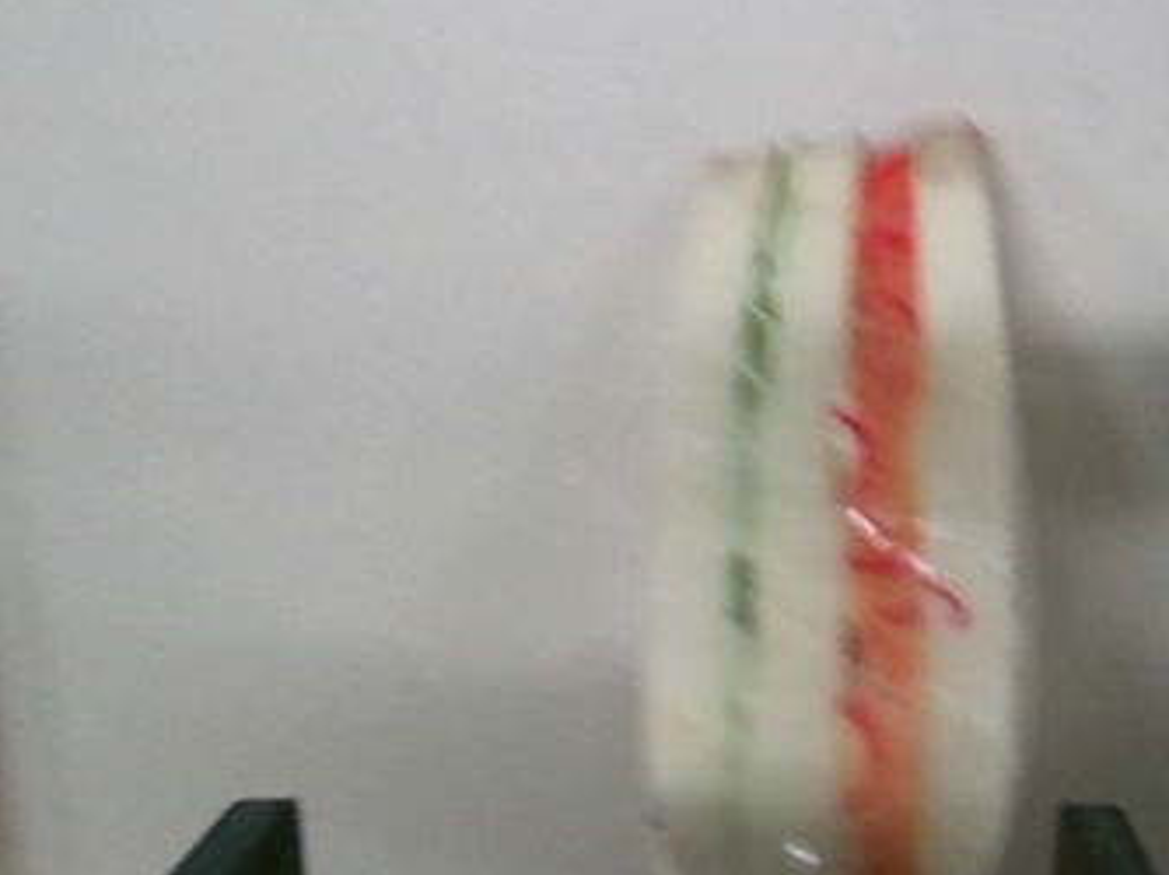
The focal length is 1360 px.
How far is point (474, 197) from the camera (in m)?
0.24
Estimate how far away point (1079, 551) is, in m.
0.24
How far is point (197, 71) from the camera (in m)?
0.25
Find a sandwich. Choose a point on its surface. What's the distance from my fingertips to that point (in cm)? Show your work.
Where the fingertips would meet: at (689, 831), depth: about 16.3 cm
Sandwich: at (845, 659), depth: about 17.5 cm
Forward = object depth - fingertip depth = 17.5 - 16.3 = 1.2 cm
Right of the fingertips: about 1.9 cm
Down from the fingertips: about -1.8 cm
Distance = sqrt(forward^2 + right^2 + down^2) = sqrt(1.2^2 + 1.9^2 + (-1.8)^2) = 2.9 cm
